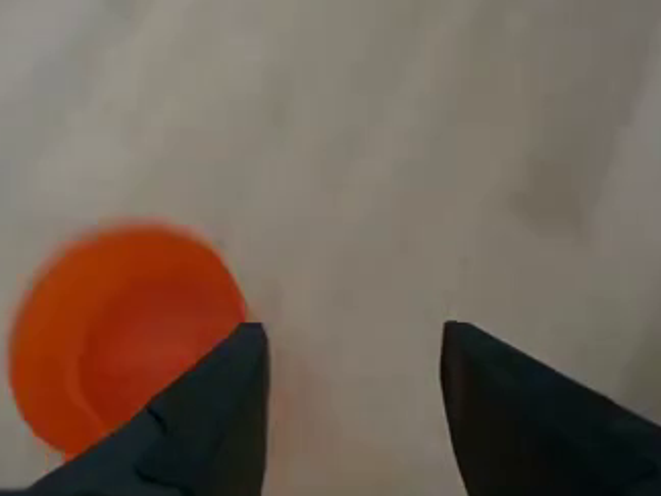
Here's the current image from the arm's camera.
The depth of the surface at <409, 441> is 32.9 centimetres.
The depth of the surface at <590, 105> is 38.1 centimetres.
The depth of the surface at <39, 194> is 38.8 centimetres.
The depth of the surface at <109, 276> is 35.8 centimetres.
The depth of the surface at <313, 17> is 41.5 centimetres.
The depth of the surface at <568, 280> is 34.9 centimetres.
The distance between the lens and the surface at <647, 239> is 35.3 centimetres.
A string stretched from the surface at <39, 194> to the surface at <568, 280> would measure 30.5 centimetres.
